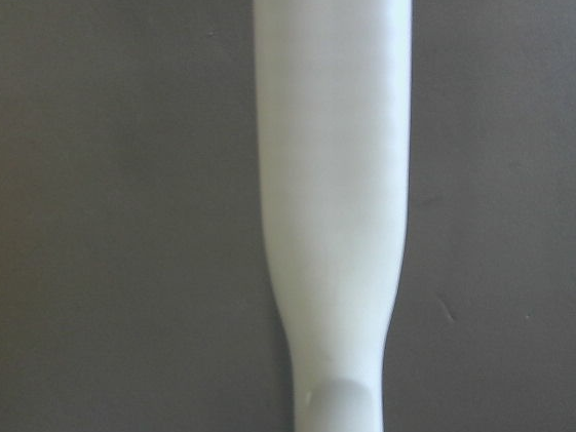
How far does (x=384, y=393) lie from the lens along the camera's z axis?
0.297 m

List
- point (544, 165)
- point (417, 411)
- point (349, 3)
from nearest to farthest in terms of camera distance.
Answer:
point (349, 3)
point (544, 165)
point (417, 411)

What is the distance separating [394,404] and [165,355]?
14.8cm

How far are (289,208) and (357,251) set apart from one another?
0.021 metres

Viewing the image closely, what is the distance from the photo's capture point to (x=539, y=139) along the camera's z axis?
262 mm

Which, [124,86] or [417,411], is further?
[417,411]

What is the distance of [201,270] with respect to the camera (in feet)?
0.960

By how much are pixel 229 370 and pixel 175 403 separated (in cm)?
4.4

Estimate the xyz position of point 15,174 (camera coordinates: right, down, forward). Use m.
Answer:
(-0.167, -0.025, 0.292)

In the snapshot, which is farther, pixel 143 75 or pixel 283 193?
pixel 143 75

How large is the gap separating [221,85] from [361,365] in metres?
0.195

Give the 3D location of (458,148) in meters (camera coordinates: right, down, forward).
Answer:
(0.096, -0.038, 0.267)

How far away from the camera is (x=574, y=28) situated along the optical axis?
0.822ft

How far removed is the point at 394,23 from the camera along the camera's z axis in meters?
0.124

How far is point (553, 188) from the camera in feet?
0.873

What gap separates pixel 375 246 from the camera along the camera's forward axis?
0.124 meters

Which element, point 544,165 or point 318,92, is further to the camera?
point 544,165

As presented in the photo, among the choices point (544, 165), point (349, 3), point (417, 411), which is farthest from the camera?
point (417, 411)

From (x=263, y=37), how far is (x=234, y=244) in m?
0.175

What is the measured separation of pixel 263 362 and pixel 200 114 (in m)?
0.158

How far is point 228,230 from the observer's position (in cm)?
28.7

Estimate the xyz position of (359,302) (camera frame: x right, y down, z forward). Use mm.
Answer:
(19, 22, 124)

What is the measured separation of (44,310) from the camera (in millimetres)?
307
